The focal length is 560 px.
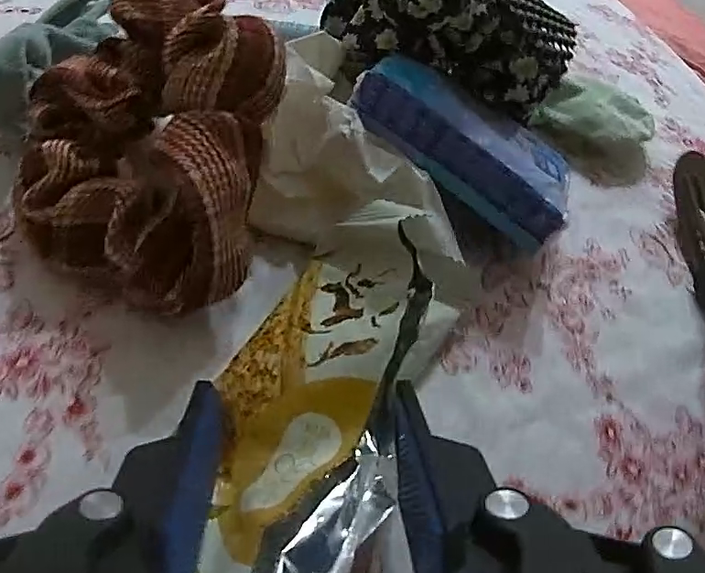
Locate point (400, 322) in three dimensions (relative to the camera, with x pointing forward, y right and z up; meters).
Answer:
(0.121, 0.010, -0.008)

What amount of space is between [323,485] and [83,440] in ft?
0.202

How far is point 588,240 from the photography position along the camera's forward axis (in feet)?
0.633

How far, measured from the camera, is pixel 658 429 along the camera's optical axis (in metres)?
0.150

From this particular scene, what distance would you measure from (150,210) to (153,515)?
8.0 cm

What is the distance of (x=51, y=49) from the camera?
163mm

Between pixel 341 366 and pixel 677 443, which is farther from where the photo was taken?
pixel 677 443

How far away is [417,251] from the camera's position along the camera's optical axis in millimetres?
140

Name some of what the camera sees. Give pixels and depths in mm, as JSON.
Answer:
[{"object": "crumpled white paper", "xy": [338, 164], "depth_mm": 145}, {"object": "pale green sock", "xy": [594, 118], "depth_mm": 215}, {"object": "brown striped cloth", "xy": [155, 164], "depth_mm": 125}, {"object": "yellow snack wrapper", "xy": [301, 429], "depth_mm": 109}, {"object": "grey sock", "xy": [36, 54], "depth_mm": 151}, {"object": "black patterned pouch", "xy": [448, 36], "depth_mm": 158}]

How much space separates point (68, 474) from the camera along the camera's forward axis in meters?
0.115

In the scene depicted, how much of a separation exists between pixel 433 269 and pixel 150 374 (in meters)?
0.077

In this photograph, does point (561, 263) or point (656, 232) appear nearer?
point (561, 263)

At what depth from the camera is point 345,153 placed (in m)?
0.145

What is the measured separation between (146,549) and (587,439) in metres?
0.121

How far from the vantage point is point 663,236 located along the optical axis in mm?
204

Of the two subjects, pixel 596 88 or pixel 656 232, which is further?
pixel 596 88

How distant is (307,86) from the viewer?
5.80 inches

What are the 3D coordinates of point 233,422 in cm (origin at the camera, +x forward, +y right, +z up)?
(11.1, -2.4, -2.8)
